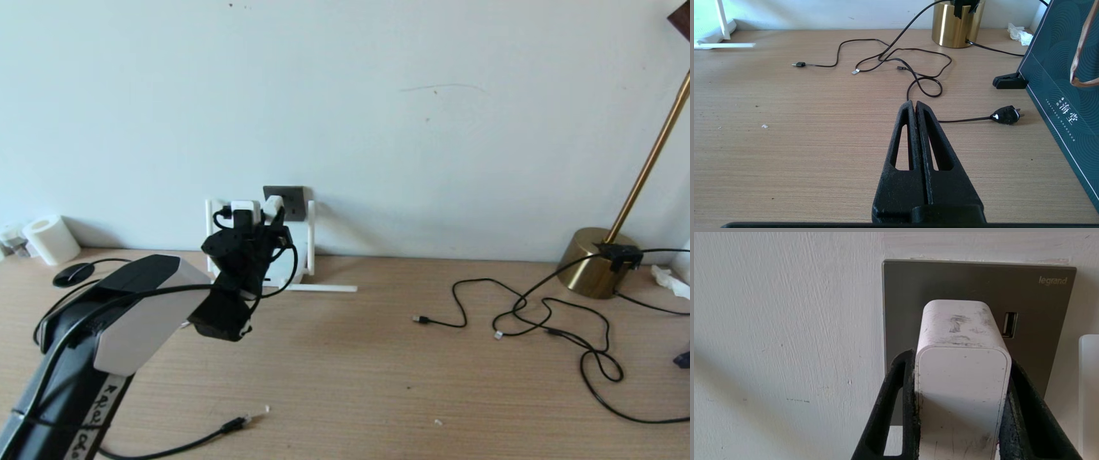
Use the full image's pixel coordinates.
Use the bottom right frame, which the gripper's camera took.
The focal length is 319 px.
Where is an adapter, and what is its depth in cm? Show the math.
Position in the image: (962, 399)
Edges: (915, 388), (1006, 393)
Size in pixels = √((1006 − 915)² + (393 − 388)²) = 91 px
Real size ≈ 2.9 cm
Distance = focal length × real size ÷ size in pixels = 319 × 2.9 ÷ 91 = 10.2 cm
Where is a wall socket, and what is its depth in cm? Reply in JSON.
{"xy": [1044, 307], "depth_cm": 14.8}
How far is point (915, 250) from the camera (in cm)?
14.2
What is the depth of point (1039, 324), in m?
0.152
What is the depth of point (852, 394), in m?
0.178
